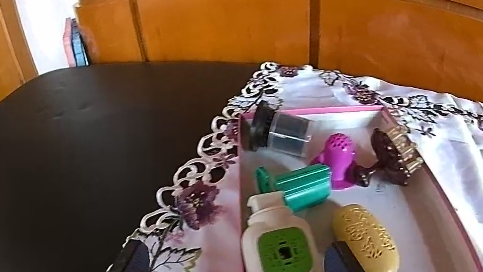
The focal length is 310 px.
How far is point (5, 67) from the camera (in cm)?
135.4
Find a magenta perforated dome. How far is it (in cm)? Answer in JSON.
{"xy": [337, 158], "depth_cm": 28.7}
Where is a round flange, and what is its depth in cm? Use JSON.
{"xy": [295, 186], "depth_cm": 25.8}
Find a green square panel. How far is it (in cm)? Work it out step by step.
Pixel: (280, 254)
Edges: (260, 261), (309, 246)
Apparent size = √((309 − 260)² + (261 − 246)²) = 51 px
True size ≈ 3.5 cm
Distance from the camera = focal length × true size ÷ apparent size = 310 × 3.5 ÷ 51 = 21.3 cm
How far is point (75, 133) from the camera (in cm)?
44.7
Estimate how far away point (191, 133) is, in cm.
40.2
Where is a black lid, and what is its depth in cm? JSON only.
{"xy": [261, 126], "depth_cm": 31.6}
